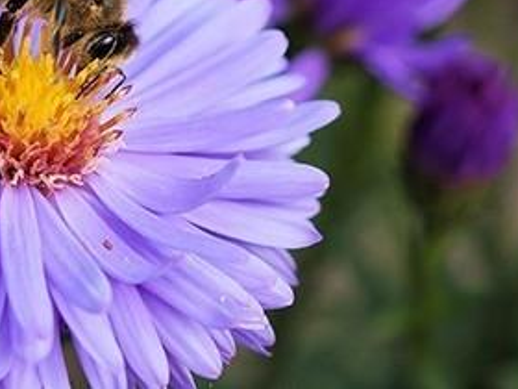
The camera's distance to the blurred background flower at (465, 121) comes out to 18.1 cm.
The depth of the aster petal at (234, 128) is 15.0 cm.
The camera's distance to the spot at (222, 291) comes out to 13.8 cm.
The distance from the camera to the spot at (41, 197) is 14.9 cm.
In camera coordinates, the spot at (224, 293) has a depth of 13.8 cm.
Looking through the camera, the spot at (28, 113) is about 15.3 cm away.
